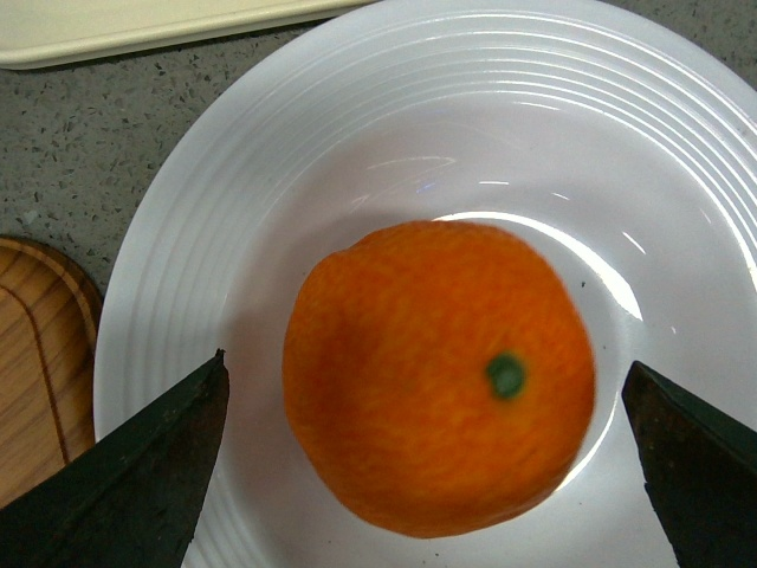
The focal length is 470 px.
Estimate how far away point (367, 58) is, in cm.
12.8
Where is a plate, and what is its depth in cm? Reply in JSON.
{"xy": [354, 154], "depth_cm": 13.3}
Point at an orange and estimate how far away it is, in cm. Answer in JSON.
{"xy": [437, 376], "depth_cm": 8.3}
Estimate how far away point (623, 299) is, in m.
0.15
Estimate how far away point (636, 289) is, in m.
0.15
